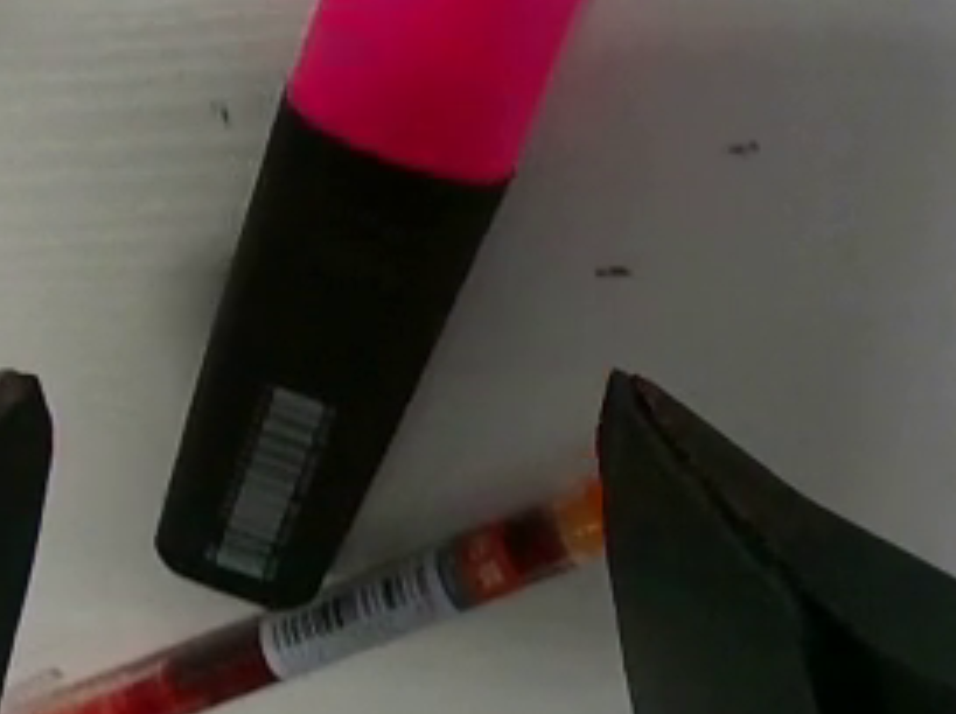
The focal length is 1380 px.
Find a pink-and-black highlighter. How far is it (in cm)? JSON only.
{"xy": [386, 218], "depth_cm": 15.5}
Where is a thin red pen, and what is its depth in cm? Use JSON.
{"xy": [274, 649], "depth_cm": 20.0}
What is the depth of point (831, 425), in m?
0.176
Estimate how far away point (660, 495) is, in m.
0.121
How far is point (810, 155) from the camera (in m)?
0.160
